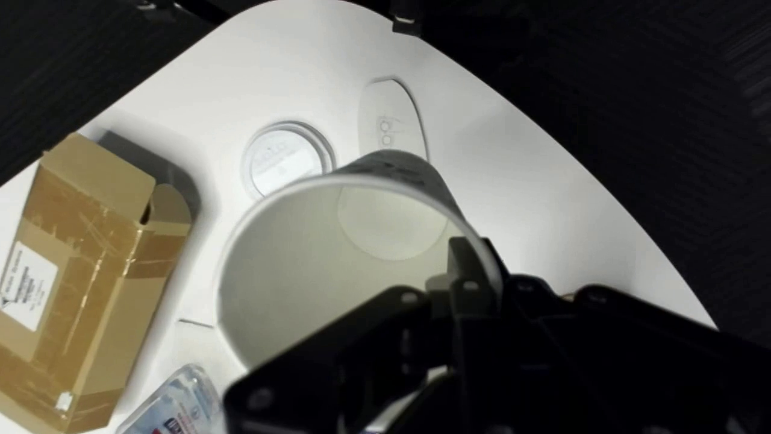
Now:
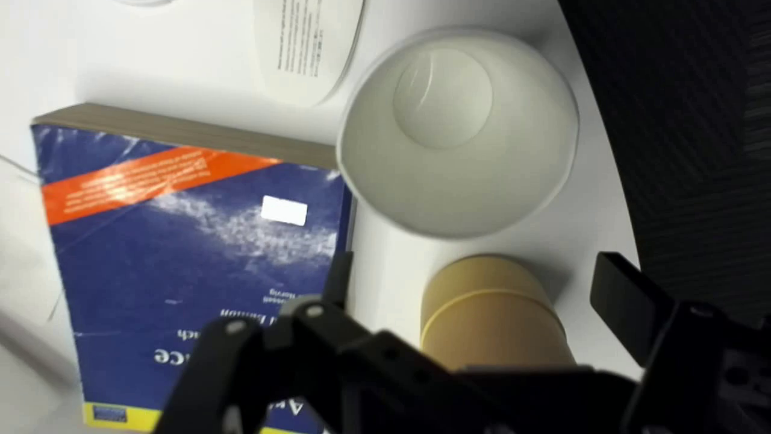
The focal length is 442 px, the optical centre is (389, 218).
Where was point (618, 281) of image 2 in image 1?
on the gripper
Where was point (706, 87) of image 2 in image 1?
[702, 103]
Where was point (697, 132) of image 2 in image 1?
[716, 141]
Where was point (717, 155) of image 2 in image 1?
[744, 153]
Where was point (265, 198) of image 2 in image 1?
hidden
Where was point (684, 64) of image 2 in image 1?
[673, 93]
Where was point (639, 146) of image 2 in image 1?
[668, 170]
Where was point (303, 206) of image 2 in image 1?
hidden
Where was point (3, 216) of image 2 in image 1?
[228, 373]
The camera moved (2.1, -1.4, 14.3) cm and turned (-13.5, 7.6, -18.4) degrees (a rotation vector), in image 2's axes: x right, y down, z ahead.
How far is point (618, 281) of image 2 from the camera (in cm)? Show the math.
In image 1: it moves with the camera, so can't triangulate
Depth: about 14.0 cm
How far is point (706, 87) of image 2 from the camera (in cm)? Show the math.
In image 1: (702, 103)
Lens distortion: small
Without the rotation = (702, 103) rotated by (13.5, -7.6, 18.4) degrees = (673, 98)
Shift in x = 673 - 706 = -33 px
Pixels from centre = 673 - 389 = 284 px
Depth = (focal length * move right - pixels from centre * move ahead) / shift = (442 * 2.1 - 284 * 14.3) / (-33) = (928.2 - 4061.2) / (-33) = -3133 / (-33) = 94.9 cm
